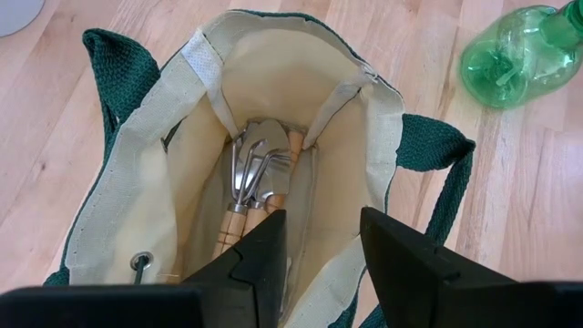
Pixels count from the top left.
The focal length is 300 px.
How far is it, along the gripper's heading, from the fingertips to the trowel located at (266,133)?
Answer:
around 6 inches
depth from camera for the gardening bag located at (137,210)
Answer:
around 5 inches
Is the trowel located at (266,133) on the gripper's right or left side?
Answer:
left
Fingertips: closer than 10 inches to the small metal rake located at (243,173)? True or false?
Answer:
true
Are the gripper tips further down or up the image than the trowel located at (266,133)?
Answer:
down
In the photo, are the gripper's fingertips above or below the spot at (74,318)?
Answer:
above
